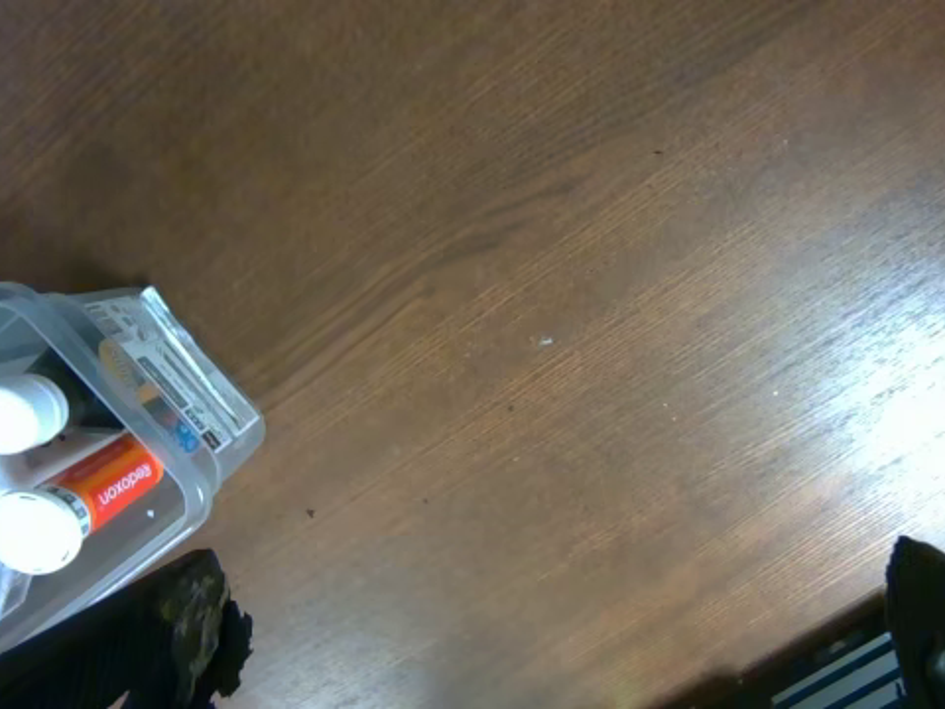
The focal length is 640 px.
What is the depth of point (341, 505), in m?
0.39
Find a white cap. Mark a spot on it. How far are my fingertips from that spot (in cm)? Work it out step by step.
Where the fingertips would meet: at (530, 586), depth: about 9.5 cm
White cap: at (14, 412), depth: about 25.2 cm
Forward = object depth - fingertip depth = 25.2 - 9.5 = 15.7 cm
Right of the fingertips: about -20.6 cm
Down from the fingertips: about -1.1 cm
Straight-line distance = sqrt(forward^2 + right^2 + down^2) = sqrt(15.7^2 + (-20.6)^2 + (-1.1)^2) = 25.9 cm
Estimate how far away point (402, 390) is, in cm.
36.8
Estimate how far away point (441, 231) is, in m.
0.35
